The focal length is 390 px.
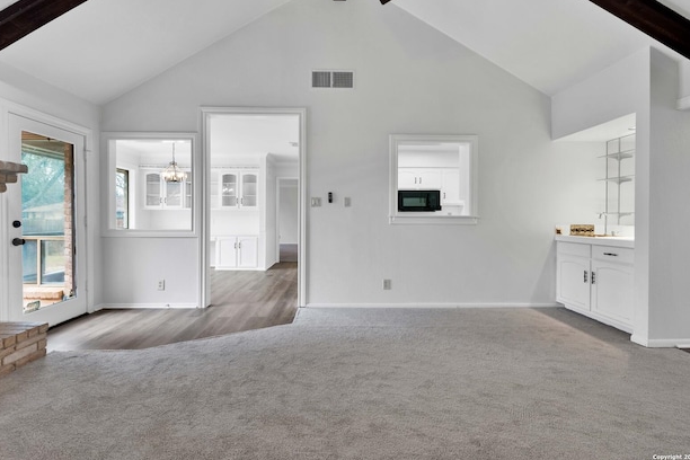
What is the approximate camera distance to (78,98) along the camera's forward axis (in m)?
3.96

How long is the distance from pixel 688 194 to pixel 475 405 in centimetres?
272

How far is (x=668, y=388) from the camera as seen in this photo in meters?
2.41

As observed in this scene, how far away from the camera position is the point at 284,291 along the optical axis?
18.3 feet

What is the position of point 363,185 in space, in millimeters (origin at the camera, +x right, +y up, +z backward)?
(212, 511, -4426)

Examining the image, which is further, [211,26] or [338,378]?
[211,26]

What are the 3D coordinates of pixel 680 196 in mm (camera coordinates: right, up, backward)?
(2785, 276, -3245)

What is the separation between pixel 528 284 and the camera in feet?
14.9

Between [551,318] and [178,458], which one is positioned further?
[551,318]

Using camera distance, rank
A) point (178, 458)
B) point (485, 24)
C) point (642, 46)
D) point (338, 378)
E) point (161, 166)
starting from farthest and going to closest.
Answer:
point (161, 166) > point (485, 24) > point (642, 46) > point (338, 378) > point (178, 458)

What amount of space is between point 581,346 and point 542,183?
2.04 m

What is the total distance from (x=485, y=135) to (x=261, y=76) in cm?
267

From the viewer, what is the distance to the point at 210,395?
7.37 feet

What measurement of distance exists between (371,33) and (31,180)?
3729 millimetres

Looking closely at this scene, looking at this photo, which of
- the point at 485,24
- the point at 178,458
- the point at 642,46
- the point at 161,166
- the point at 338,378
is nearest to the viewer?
the point at 178,458

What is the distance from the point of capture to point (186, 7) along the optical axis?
11.8 ft

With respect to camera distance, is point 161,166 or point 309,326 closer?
point 309,326

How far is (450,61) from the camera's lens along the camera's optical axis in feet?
14.6

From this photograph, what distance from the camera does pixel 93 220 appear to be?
4.22m

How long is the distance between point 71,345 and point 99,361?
2.17ft

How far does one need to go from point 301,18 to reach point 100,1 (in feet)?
6.74

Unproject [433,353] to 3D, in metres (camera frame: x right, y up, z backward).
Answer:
(0.68, -0.96, -3.01)

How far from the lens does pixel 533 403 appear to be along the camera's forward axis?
86.1 inches
